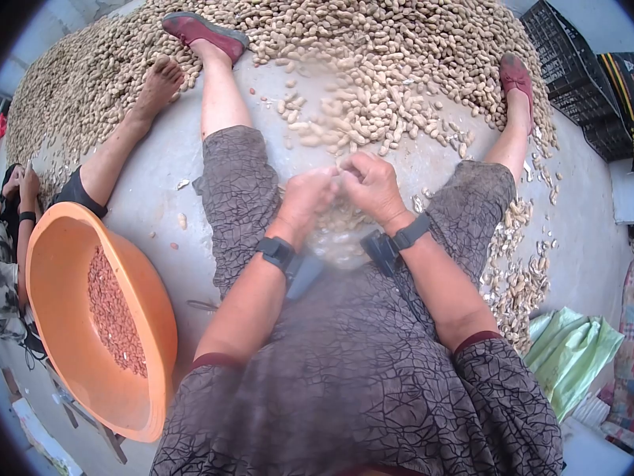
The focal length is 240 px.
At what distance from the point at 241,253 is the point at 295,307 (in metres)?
0.111

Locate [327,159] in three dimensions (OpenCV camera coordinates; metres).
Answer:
(0.021, -0.156, 0.468)

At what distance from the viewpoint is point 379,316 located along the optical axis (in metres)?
0.305

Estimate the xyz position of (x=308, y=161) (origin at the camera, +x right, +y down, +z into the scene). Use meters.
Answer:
(-0.018, -0.152, 0.469)

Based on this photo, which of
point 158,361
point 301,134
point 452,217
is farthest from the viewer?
point 301,134

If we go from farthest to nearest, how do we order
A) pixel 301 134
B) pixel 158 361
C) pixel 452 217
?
pixel 301 134, pixel 452 217, pixel 158 361

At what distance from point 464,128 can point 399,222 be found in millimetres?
371

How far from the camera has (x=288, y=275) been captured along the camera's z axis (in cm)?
33.9

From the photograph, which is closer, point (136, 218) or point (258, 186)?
point (258, 186)

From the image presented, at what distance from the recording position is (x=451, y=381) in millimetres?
193

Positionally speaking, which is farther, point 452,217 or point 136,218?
point 136,218

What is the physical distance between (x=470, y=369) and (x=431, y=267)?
155mm

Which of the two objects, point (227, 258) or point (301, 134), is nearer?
point (227, 258)

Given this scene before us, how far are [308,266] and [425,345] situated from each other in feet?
0.627

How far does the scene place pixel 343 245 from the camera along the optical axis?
0.465m

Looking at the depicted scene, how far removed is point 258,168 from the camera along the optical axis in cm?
38.1

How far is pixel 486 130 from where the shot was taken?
472 millimetres

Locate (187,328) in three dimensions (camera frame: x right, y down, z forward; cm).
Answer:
(-29.5, 20.1, 46.7)

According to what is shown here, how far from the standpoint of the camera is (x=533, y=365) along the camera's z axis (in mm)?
365

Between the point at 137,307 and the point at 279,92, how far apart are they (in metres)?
0.500

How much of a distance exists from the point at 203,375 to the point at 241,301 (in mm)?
105

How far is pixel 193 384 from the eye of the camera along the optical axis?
0.651ft

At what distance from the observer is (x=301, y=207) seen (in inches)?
13.68
